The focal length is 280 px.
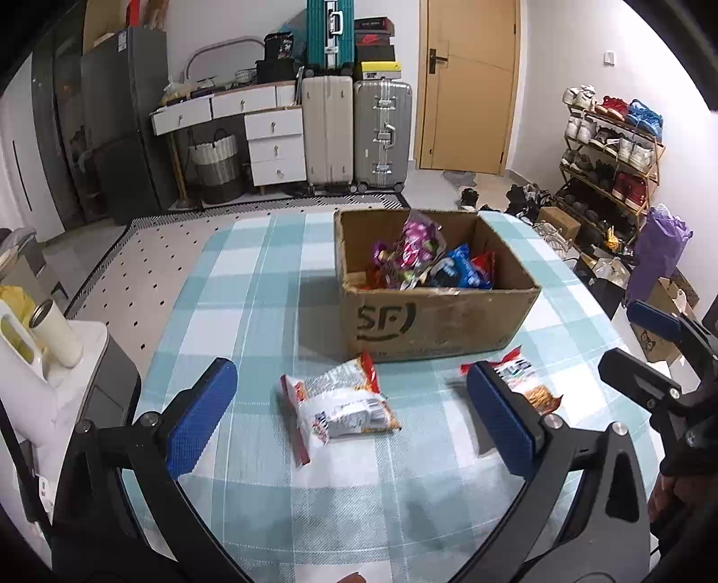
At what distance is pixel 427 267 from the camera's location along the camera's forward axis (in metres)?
0.35

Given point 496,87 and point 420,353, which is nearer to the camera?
point 420,353

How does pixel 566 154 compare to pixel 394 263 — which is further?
pixel 566 154

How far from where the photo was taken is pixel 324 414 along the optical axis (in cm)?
24.4

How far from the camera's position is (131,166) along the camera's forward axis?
1.41 meters

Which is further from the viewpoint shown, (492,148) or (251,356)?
(492,148)

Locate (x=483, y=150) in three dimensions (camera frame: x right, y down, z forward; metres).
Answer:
(1.571, -1.612, 2.750)

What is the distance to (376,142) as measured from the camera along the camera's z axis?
75.40 inches

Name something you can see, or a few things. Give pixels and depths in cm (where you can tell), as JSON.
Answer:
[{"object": "cup", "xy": [56, 334]}, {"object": "table", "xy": [251, 287], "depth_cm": 46.9}, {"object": "shoe rack", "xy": [614, 157]}, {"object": "cardboard box", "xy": [441, 321], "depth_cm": 29.8}]

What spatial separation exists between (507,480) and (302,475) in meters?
0.24

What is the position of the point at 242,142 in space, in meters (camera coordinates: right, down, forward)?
(-0.889, -1.163, 1.914)

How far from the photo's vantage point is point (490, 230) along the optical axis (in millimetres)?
375

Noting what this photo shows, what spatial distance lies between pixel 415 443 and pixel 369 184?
2.12 m

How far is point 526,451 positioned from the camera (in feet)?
0.19

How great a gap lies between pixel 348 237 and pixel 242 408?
10.93 inches

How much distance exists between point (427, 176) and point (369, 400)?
2.79 m

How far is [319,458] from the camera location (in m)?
0.26

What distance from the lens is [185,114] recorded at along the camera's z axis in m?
1.40
